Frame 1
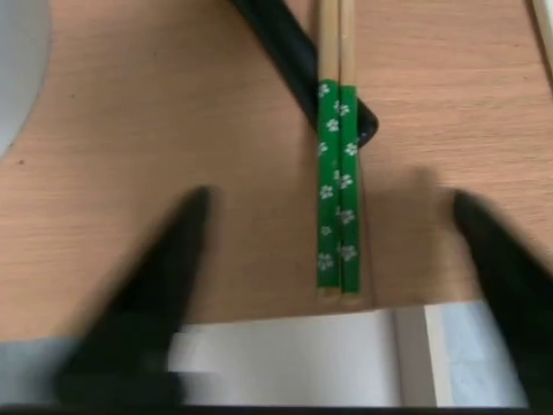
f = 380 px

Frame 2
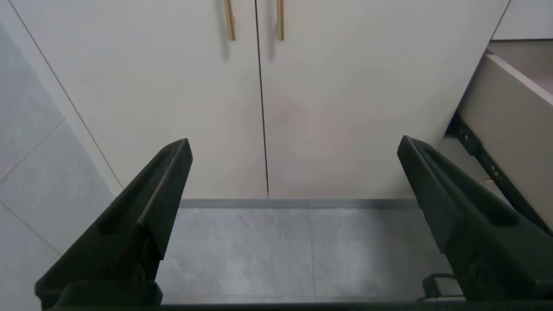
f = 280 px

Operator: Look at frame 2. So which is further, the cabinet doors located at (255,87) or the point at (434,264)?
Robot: the point at (434,264)
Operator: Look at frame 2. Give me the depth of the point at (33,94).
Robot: 21.0 in
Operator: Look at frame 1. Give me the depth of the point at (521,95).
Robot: 6.3 in
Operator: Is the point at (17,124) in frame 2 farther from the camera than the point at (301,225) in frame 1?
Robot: yep
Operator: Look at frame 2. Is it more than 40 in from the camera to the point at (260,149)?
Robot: nope
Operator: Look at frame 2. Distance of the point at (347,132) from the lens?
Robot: 24.8 in
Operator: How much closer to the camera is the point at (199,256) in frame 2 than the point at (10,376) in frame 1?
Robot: 4.9 in
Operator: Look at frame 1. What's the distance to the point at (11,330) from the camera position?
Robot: 6.1 in
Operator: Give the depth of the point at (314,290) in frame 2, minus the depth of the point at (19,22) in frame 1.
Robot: 22.3 in
